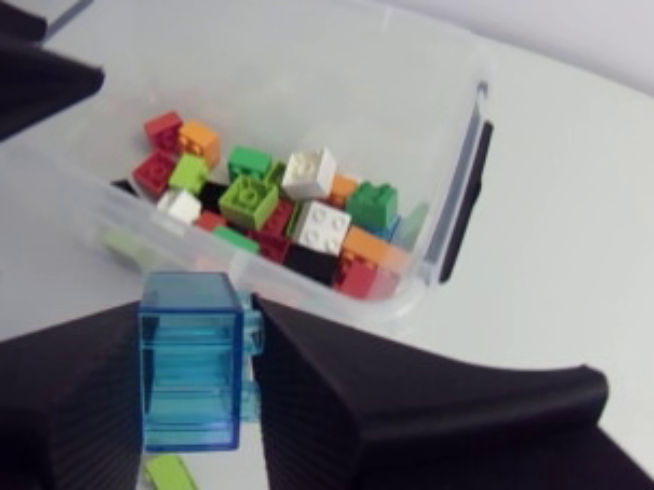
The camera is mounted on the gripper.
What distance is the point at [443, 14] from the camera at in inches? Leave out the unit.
21.5

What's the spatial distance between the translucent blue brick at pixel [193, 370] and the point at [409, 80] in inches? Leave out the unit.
9.7

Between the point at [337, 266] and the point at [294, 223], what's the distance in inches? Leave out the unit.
1.9

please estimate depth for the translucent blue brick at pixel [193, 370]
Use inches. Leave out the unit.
3.7

